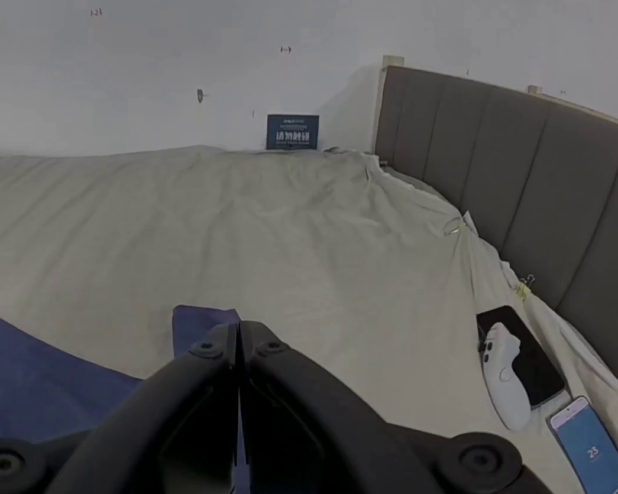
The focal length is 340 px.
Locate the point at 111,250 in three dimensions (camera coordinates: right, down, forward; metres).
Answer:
(-0.321, 0.017, 0.490)

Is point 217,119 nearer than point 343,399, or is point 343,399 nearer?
point 343,399

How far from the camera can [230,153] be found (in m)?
0.97

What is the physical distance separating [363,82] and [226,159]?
53.8cm

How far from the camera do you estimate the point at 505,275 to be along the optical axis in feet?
1.64

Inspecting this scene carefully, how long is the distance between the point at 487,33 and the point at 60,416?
5.231 feet

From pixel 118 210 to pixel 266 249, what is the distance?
321 millimetres

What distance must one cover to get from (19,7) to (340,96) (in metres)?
1.14

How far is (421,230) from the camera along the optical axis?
2.100ft

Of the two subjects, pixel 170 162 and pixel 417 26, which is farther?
pixel 417 26

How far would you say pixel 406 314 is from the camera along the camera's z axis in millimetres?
453

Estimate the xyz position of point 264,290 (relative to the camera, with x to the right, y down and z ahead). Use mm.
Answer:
(-61, 62, 471)

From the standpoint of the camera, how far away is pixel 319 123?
42.52 inches

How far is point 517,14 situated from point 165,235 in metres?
1.55

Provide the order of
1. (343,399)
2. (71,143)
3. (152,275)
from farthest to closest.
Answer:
(71,143)
(152,275)
(343,399)

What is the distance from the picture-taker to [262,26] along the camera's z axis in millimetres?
861

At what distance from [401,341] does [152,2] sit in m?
1.05

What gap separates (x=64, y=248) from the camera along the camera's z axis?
46.5cm

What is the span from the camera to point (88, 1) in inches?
25.91

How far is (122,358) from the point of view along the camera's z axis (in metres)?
0.34

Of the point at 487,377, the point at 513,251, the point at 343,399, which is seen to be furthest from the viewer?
the point at 513,251

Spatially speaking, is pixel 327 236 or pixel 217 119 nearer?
pixel 327 236

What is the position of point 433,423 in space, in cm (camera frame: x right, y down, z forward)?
(13.8, 19.2, 32.4)
